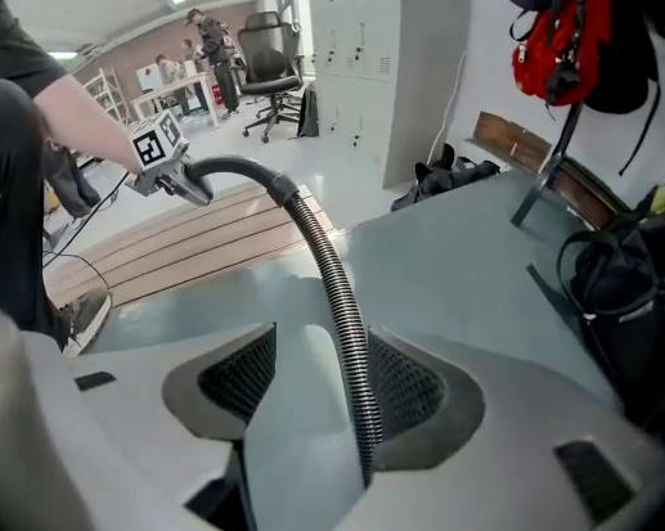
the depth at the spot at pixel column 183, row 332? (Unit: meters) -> 0.28 meters.
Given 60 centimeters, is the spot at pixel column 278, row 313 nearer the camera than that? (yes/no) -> Yes.
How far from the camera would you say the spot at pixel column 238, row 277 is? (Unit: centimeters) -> 34 centimeters.
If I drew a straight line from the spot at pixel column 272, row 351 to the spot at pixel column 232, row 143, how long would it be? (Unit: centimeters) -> 211 centimeters.
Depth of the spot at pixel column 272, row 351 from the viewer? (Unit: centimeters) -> 10 centimeters.
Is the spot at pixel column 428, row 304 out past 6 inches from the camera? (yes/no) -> Yes.
